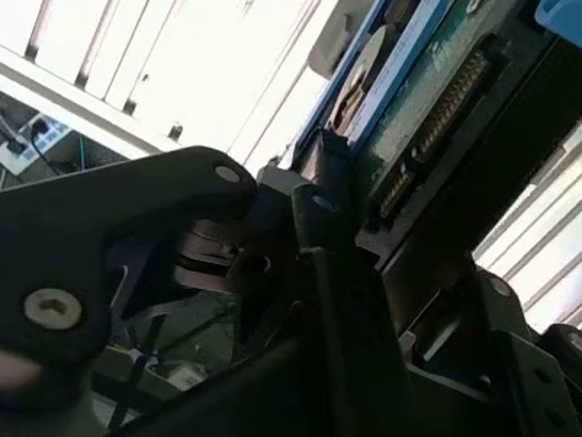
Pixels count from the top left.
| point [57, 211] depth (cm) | 8.5 |
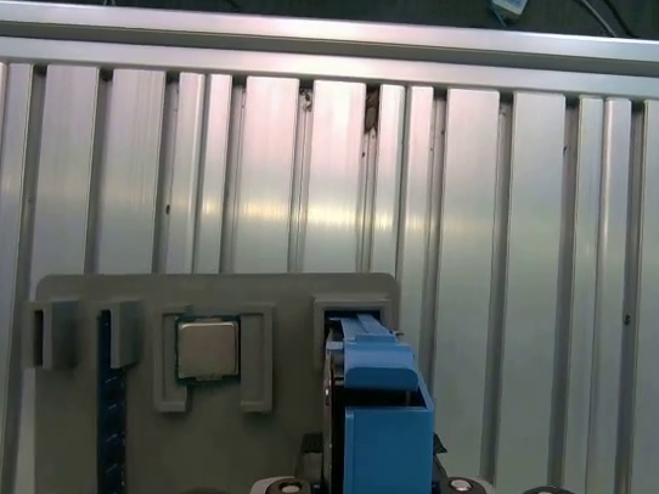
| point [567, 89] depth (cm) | 28.9 |
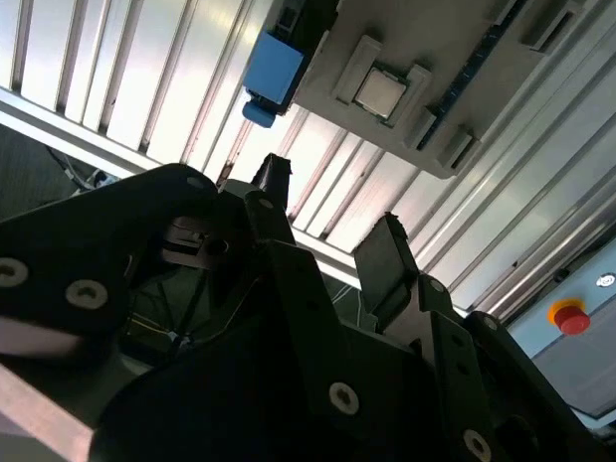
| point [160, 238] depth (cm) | 9.8 |
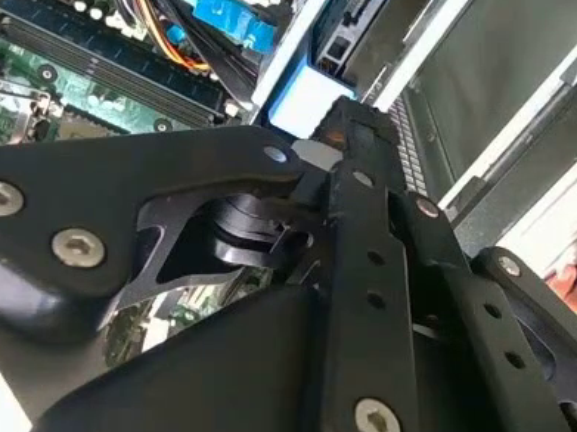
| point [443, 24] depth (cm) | 18.7 |
